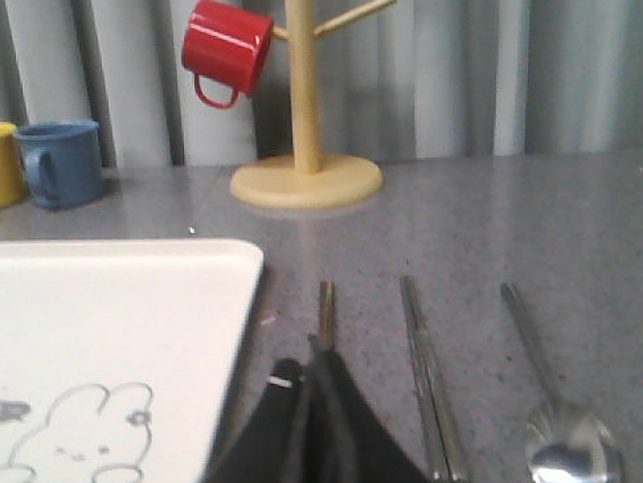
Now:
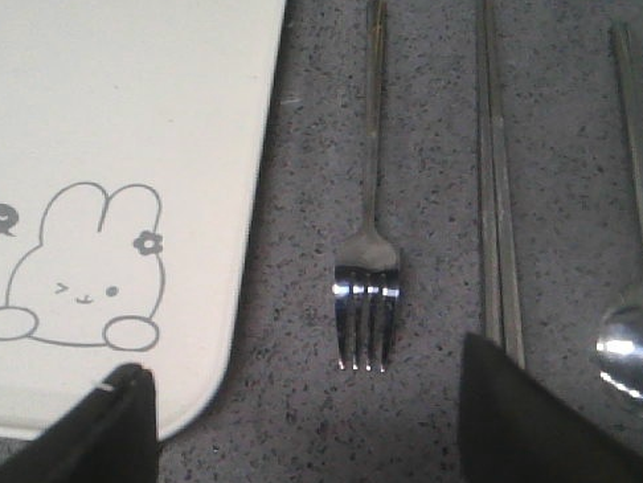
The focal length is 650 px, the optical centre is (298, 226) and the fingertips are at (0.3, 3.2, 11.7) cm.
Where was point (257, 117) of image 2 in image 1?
[234, 341]
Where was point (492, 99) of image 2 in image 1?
[418, 323]
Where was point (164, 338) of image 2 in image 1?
[147, 478]
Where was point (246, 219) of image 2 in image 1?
[222, 398]
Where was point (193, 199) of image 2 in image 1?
[180, 389]
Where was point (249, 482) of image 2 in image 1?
out of view
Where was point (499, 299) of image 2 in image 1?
[439, 436]
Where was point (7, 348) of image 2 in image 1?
out of view
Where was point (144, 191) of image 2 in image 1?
[139, 386]
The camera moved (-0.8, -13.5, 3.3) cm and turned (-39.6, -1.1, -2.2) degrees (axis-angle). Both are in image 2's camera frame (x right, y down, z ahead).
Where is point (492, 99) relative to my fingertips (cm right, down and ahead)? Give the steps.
Same point in image 1: (418, 323)
Lens distortion: small
Corrected for the turn = (418, 323) rotated by (39.6, 1.1, 2.2) degrees = (456, -161)
Parallax in y = -161 - 99 = -260 px
Pixels from centre = -161 - 226 = -387 px
Depth = (focal length × move down - pixels from centre × move ahead) / parallax = (650 × (-13.5) - (-387) × 3.3) / (-260) = (-8775 - (-1277.1)) / (-260) = -7497.9 / (-260) = 28.8 cm
Right of the camera = (x - centre x) × depth / focal length = (492 - 298) × 28.8 / 650 = 8.6 cm
Down from the camera = (y - centre y) × depth / focal length = (99 - 226) × 28.8 / 650 = -5.6 cm
Offset = (right, down, depth) - fingertips = (8.6, -5.6, 28.8) - (0.3, 3.2, 11.7) = (8.3, -8.8, 17.1) cm
If I closed now, would that point be between the fingertips? no
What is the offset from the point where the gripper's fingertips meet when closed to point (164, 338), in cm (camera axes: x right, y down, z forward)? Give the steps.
Same point in image 1: (147, 478)
Lens distortion: small
Corrected for the turn = (147, 478) rotated by (39.6, 1.1, 2.2) degrees = (162, 4)
Parallax in y = 4 - 338 = -334 px
Pixels from centre = 4 - 226 = -222 px
Depth = (focal length × move down - pixels from centre × move ahead) / parallax = (650 × (-13.5) - (-222) × 3.3) / (-334) = (-8775 - (-732.6)) / (-334) = -8042.4 / (-334) = 24.1 cm
Right of the camera = (x - centre x) × depth / focal length = (164 - 298) × 24.1 / 650 = -5.0 cm
Down from the camera = (y - centre y) × depth / focal length = (338 - 226) × 24.1 / 650 = 4.2 cm
Offset = (right, down, depth) - fingertips = (-5.0, 4.2, 24.1) - (0.3, 3.2, 11.7) = (-5.3, 1.0, 12.4) cm
If I closed now, would that point be between the fingertips? no
